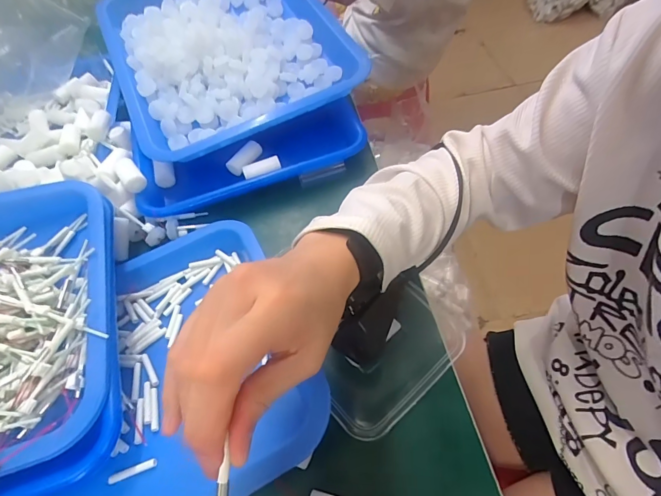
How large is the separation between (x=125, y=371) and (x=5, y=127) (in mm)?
441

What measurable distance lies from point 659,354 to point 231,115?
43.2cm

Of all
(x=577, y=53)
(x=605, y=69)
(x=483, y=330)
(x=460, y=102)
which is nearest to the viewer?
(x=605, y=69)

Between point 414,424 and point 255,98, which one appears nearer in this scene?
point 414,424

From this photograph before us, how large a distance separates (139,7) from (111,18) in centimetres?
4.1

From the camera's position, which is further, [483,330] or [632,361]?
[483,330]

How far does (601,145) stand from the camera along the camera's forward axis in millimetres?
238

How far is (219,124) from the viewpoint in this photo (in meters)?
0.41

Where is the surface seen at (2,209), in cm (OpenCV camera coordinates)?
(-28.3, -3.3, 31.8)

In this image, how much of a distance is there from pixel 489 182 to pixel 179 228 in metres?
0.29

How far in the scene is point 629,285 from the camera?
0.30 m

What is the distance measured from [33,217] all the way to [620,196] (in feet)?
1.54

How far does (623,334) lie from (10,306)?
1.617 feet

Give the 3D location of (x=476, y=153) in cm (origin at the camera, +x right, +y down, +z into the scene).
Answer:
(12.6, -8.1, 31.7)

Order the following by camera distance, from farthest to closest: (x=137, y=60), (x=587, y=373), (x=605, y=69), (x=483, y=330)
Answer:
(x=483, y=330)
(x=137, y=60)
(x=587, y=373)
(x=605, y=69)

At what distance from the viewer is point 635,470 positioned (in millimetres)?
330

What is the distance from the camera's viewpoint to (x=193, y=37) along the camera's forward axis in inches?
17.10

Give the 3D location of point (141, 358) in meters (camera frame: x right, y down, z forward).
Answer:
(-0.150, 0.088, 0.292)

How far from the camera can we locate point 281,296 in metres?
0.16

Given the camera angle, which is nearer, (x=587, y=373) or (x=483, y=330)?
(x=587, y=373)

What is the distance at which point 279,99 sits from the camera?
16.71 inches

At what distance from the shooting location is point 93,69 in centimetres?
51.9

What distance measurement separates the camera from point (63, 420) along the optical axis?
231 mm
